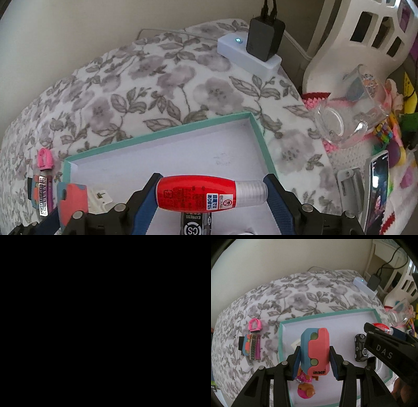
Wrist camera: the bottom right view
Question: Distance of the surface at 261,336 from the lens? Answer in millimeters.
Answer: Approx. 219mm

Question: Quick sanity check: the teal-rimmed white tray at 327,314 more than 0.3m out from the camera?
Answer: Nope

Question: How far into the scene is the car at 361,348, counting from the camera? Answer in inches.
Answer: Approx. 6.3in

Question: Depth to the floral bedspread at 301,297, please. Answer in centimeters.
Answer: Approx. 26.4cm

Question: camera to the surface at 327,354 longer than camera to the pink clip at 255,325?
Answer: Nope

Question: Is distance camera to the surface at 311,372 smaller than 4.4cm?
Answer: Nope

